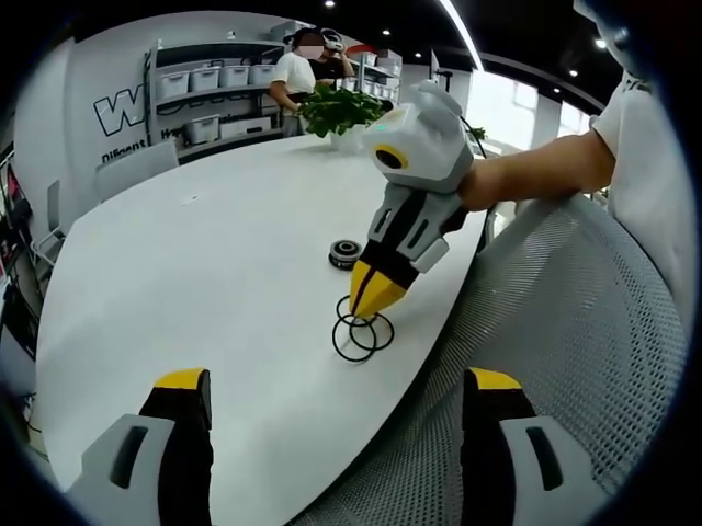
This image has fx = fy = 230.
camera to the point at 348,252 distance pls
Round it. Reply in plain English.
=> In camera coordinates, the point at 348,252 has a depth of 0.29 m.
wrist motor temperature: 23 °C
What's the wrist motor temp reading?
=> 23 °C
How far does the point at 168,249 lie from the point of view of this shot? Round it. Reply in plain English.
=> Relative to the camera, the point at 168,249 sits at a depth of 0.31 m.
Could you work out the distance between the point at 348,252 and the plant at 341,110? Round it. Reply in plain English.
=> The distance from the point at 348,252 to the plant at 341,110 is 0.74 m.
From where this photo was taken, how far away is the plant at 341,110? Round it. Reply in plain English.
=> The plant at 341,110 sits 0.74 m from the camera.
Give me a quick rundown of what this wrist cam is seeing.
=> A hand-held gripper with yellow tips is reaching down to some thin black rings on a white table, next to a small dark round part. A grey mesh surface runs along the right side of the table. In the background there are people, a leafy green plant and shelves holding bins.
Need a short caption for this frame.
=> Hand-held gripper reaching for black rings on a white table
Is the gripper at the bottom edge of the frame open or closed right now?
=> Open
